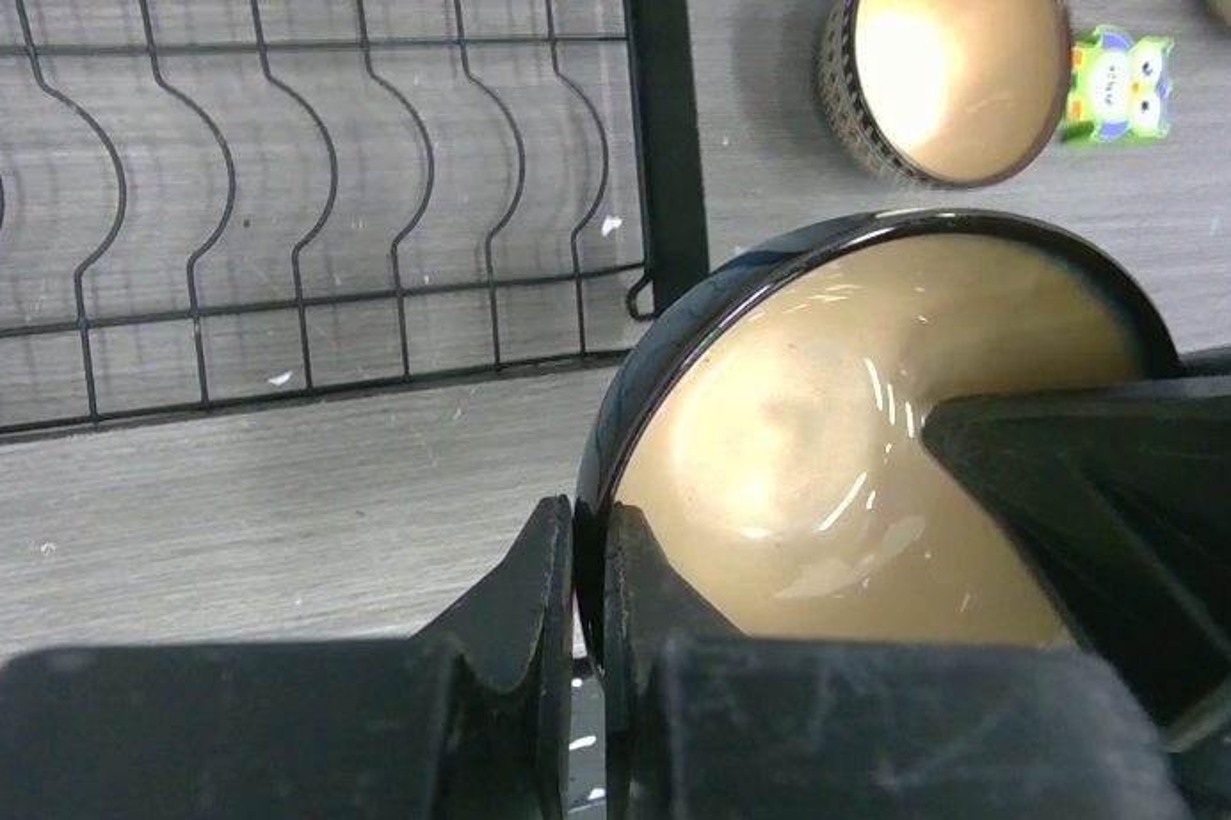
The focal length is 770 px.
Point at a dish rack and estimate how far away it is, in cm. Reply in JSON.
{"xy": [207, 205], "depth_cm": 28.7}
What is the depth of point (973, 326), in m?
0.156
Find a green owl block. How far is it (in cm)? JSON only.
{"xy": [1118, 84], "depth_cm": 38.7}
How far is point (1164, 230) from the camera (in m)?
0.430
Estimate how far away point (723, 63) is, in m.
0.342
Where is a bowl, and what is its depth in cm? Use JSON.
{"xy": [940, 70], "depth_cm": 35.4}
